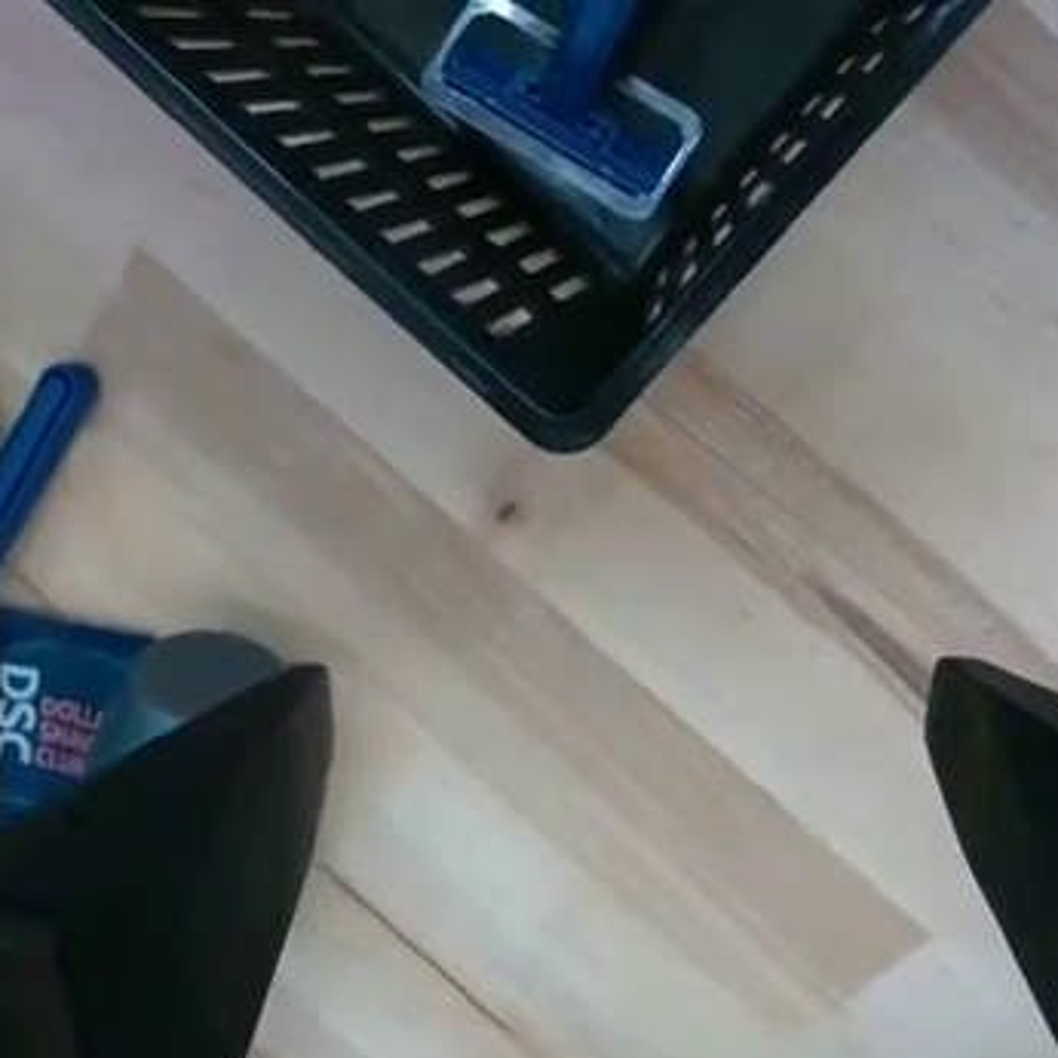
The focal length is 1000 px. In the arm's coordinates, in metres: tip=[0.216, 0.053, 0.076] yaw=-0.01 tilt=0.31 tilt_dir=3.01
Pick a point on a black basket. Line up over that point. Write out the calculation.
Black basket: pixel (507, 216)
Where the gripper would land: (756, 506)
Error right in the picture ≈ -0.044 m
Error up in the picture ≈ 0.052 m
Picture right, in the arm's axes = (cos(yaw), sin(yaw)) = (cos(-0.01), sin(-0.01)) = (1.000, -0.010)
Picture up, in the arm's axes = (-sin(yaw), cos(yaw)) = (0.010, 1.000)
Move = error right × picture right + error up × picture up = -0.044 × (1.000, -0.010) + 0.052 × (0.010, 1.000) = (-0.043, 0.052) m
Target = tip + move = (0.216, 0.053) + (-0.043, 0.052) = (0.173, 0.105) m
Distance to move = √((-0.043)² + 0.052²) = 0.067 m
Lined up before moving (within 0.02 m)? 0.067 ≥ 0.02, so no
